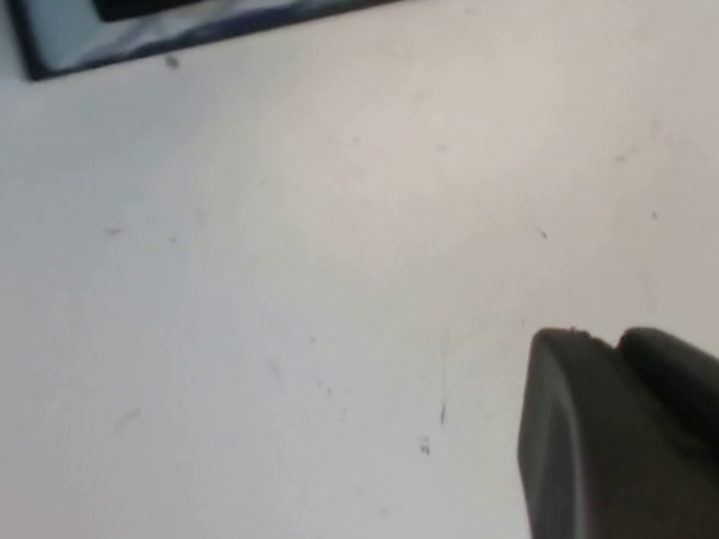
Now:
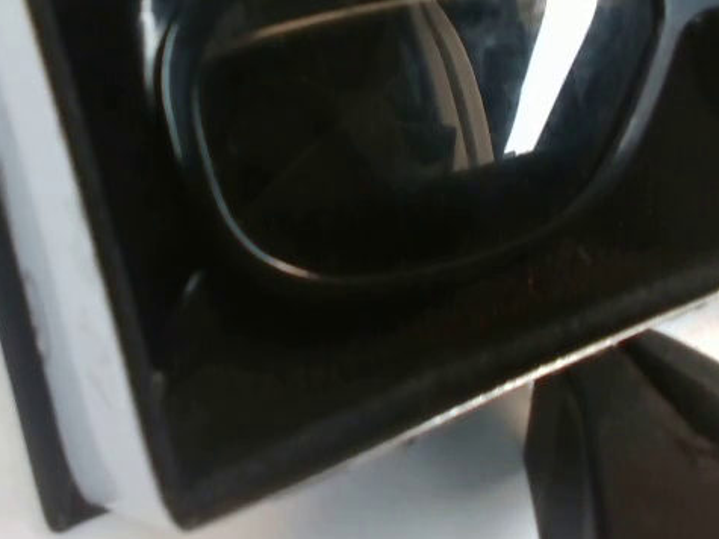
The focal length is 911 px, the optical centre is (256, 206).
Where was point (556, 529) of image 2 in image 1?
on the gripper
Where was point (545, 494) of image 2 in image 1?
on the gripper
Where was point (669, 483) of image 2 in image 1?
on the gripper
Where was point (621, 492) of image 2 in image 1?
on the gripper
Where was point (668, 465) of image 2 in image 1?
on the gripper
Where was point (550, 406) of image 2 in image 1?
on the gripper
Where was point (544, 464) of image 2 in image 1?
on the gripper
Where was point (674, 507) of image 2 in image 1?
on the gripper
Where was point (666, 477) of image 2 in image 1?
on the gripper
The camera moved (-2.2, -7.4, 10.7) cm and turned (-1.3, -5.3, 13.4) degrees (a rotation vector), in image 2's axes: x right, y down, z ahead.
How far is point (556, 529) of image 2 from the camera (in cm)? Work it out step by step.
Match in image 1: it moves with the camera, so can't triangulate
Depth by eye ≈ 10.4 cm
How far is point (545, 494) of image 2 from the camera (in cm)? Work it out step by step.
Match in image 1: it moves with the camera, so can't triangulate
Depth by eye ≈ 10.9 cm
